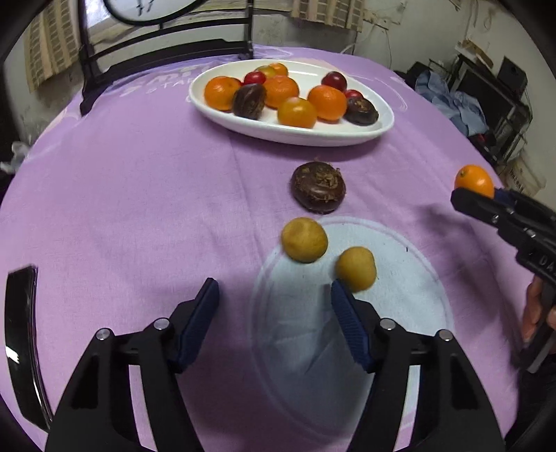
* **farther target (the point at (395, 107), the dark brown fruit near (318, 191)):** point at (395, 107)
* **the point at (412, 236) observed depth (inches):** 6.1
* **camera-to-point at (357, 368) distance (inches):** 4.0
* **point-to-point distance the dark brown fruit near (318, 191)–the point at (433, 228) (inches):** 4.9
